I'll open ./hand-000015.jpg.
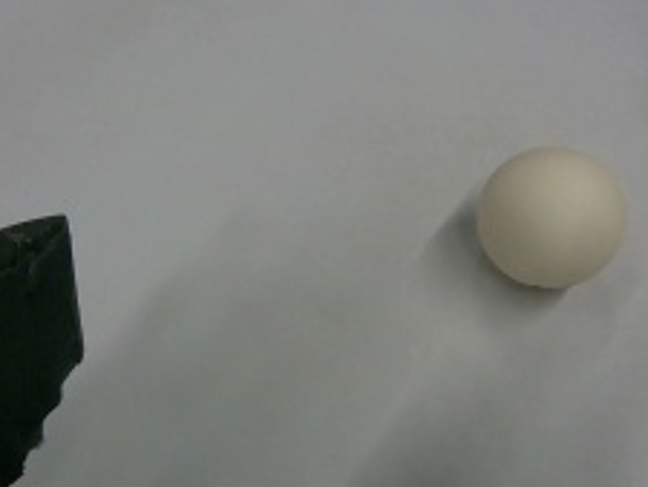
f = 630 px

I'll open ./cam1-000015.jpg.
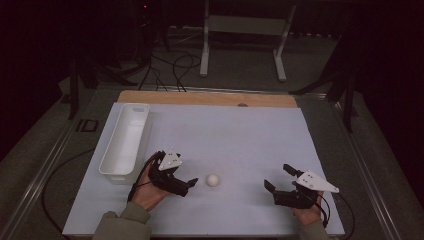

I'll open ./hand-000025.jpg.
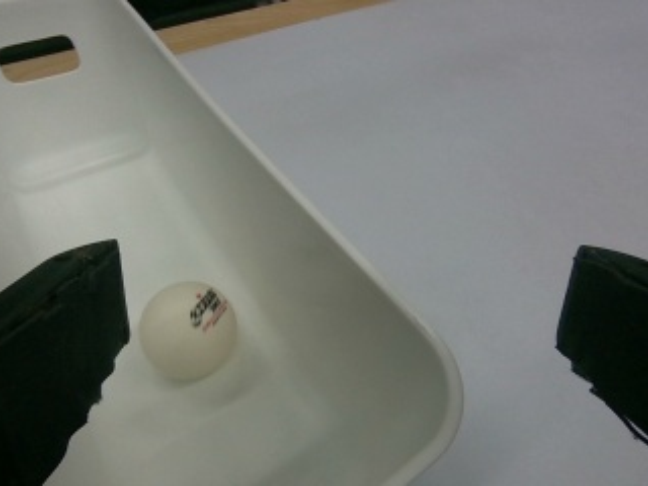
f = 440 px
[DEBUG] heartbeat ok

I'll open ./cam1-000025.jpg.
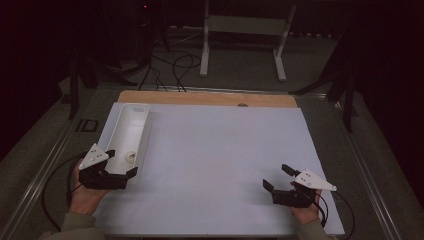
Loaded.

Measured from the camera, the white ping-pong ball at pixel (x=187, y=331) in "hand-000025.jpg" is 17.1 cm away.
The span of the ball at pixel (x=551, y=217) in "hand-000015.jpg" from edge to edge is 3.9 cm.
